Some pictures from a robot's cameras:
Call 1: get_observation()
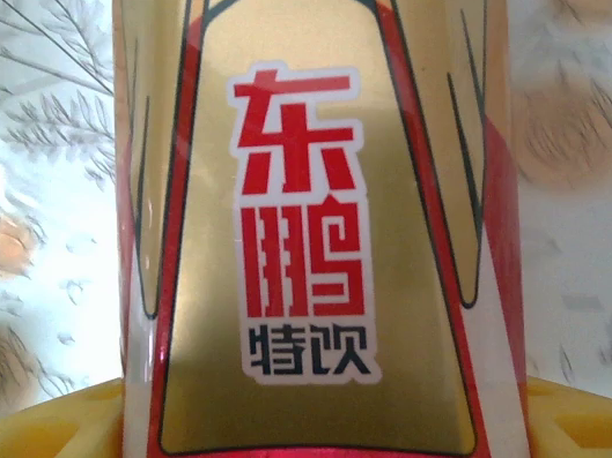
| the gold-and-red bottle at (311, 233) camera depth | 6.0 centimetres. |
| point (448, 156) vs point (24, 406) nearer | Point (448, 156). |
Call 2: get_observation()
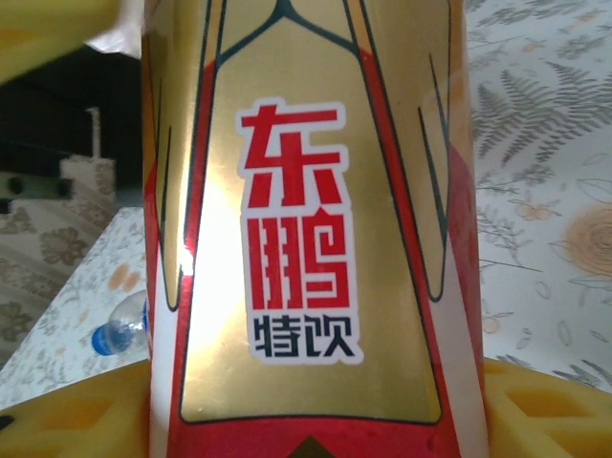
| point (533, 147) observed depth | 25.1 centimetres. |
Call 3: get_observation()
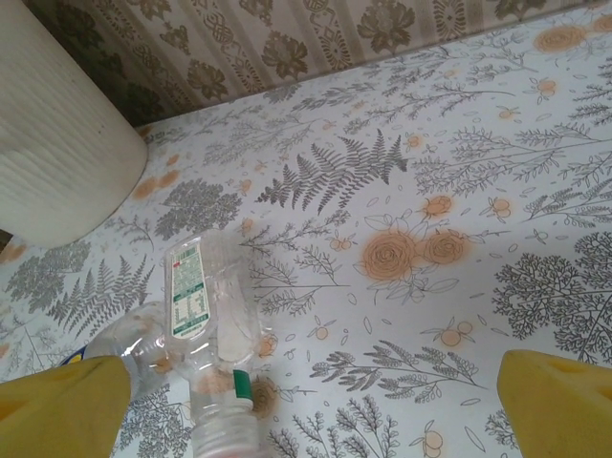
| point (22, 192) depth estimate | 42.5 centimetres. |
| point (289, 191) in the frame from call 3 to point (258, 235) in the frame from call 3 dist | 5.6 centimetres. |
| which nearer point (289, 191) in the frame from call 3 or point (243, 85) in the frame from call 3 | Point (289, 191) in the frame from call 3. |
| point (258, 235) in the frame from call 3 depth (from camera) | 36.1 centimetres. |
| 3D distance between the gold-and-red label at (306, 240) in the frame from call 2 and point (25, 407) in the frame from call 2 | 5.9 centimetres. |
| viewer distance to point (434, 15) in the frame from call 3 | 42.2 centimetres. |
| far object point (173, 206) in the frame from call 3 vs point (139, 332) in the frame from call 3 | Point (173, 206) in the frame from call 3. |
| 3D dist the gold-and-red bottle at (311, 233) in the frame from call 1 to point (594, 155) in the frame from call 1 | 9.2 centimetres. |
